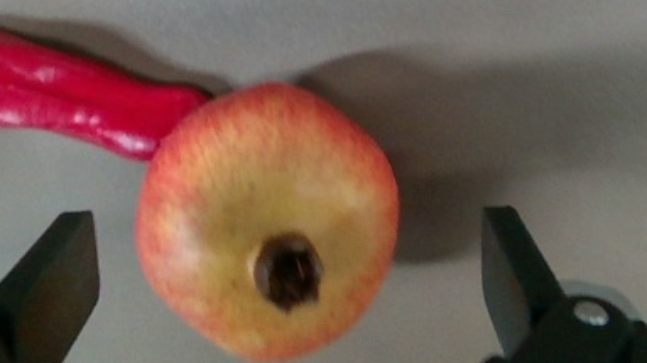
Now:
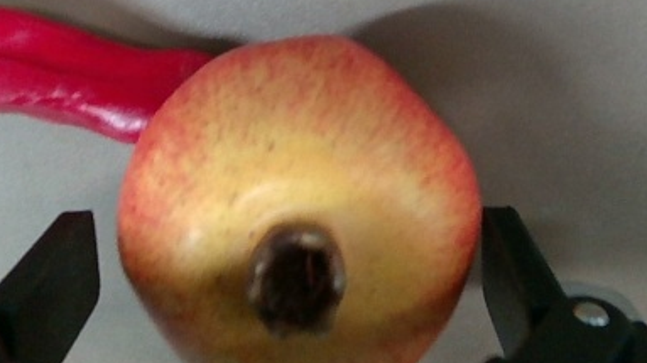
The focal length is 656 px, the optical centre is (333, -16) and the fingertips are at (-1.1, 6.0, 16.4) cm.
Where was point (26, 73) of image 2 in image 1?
[53, 102]
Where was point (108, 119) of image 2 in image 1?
[123, 142]
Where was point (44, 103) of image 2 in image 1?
[69, 127]
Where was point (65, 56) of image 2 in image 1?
[84, 90]
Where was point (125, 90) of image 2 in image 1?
[136, 119]
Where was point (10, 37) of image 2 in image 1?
[39, 73]
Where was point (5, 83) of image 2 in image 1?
[37, 110]
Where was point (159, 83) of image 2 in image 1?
[164, 115]
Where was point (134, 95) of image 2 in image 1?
[143, 124]
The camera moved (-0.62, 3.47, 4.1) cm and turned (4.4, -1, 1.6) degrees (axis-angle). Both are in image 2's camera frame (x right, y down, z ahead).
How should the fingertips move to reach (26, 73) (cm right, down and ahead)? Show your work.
Same point in image 1: (53, 102)
Lens distortion: small
Corrected for the turn = (53, 102) rotated by (-4.4, 1, -1.6) degrees = (66, 162)
Parallax in y = 162 - 73 = 89 px
Pixels from centre = 162 - (-16) = 178 px
Depth = (focal length × move down - pixels from centre × move ahead) / parallax = (656 × 3.47 - 178 × 4.1) / 89 = (2276.32 - 729.8) / 89 = 1546.52 / 89 = 17.4 cm
Right of the camera = (x - centre x) × depth / focal length = (26 - 333) × 17.4 / 656 = -8.1 cm
Down from the camera = (y - centre y) × depth / focal length = (73 - (-16)) × 17.4 / 656 = 2.4 cm
From the fingertips = (right, down, depth) - fingertips = (-8.1, 2.4, 17.4) - (-1.1, 6.0, 16.4) = (-7.0, -3.6, 1.0) cm
Is that point where the fingertips would close? no
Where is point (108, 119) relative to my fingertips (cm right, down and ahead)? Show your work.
Same point in image 1: (123, 142)
Lens distortion: small
Corrected for the turn = (123, 142) rotated by (-4.4, 1, -1.6) degrees = (136, 201)
Parallax in y = 201 - 119 = 82 px
Pixels from centre = 201 - (-16) = 217 px
Depth = (focal length × move down - pixels from centre × move ahead) / parallax = (656 × 3.47 - 217 × 4.1) / 82 = (2276.32 - 889.7) / 82 = 1386.62 / 82 = 16.9 cm
Right of the camera = (x - centre x) × depth / focal length = (108 - 333) × 16.9 / 656 = -5.8 cm
Down from the camera = (y - centre y) × depth / focal length = (119 - (-16)) × 16.9 / 656 = 3.5 cm
From the fingertips = (right, down, depth) - fingertips = (-5.8, 3.5, 16.9) - (-1.1, 6.0, 16.4) = (-4.7, -2.5, 0.5) cm
Is that point where the fingertips would close? no
